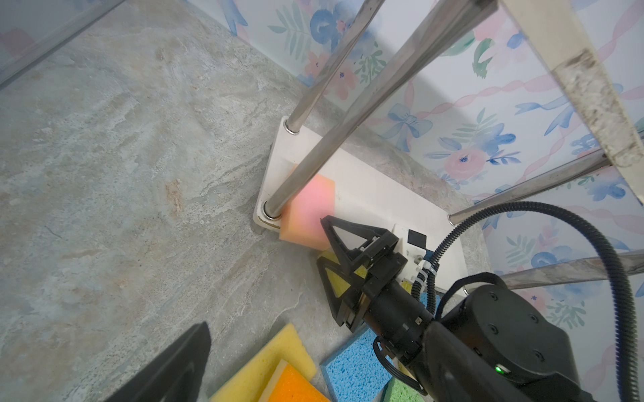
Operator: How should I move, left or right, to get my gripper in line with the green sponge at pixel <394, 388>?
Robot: Hmm, right.
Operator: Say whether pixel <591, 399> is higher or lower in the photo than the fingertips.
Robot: Pixel <591, 399> is lower in the photo.
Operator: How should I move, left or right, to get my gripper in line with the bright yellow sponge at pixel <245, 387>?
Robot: Hmm, left.
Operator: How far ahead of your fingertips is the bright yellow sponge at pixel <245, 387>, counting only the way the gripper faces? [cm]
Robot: About 7.6 cm.
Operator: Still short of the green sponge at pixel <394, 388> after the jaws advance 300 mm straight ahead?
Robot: No
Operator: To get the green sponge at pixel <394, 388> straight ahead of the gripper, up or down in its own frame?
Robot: To aim directly at the green sponge at pixel <394, 388>, the end effector must shift, in its own frame, down.
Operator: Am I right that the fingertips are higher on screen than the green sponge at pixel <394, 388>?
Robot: Yes.
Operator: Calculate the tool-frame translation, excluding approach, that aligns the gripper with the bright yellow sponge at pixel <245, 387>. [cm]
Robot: It's 8.1 cm to the left and 19.6 cm down in the gripper's frame.
